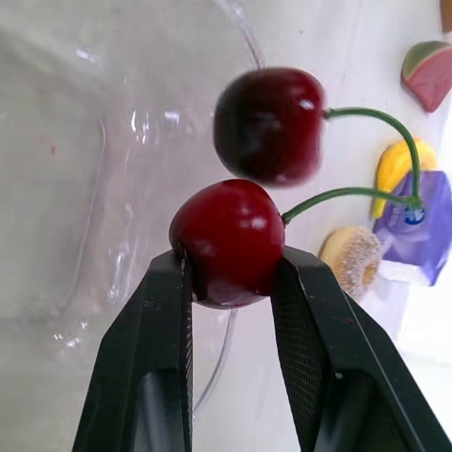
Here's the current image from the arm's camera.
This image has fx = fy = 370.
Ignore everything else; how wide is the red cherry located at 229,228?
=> 1.0 inches, roughly.
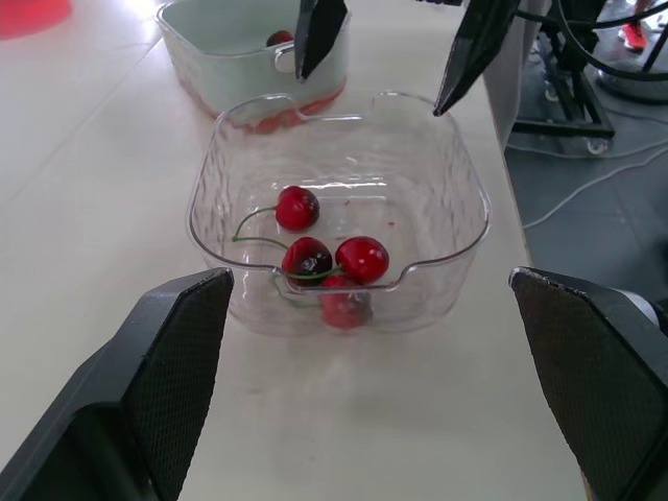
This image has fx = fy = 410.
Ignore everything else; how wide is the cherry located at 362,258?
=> 1.2 inches, roughly.
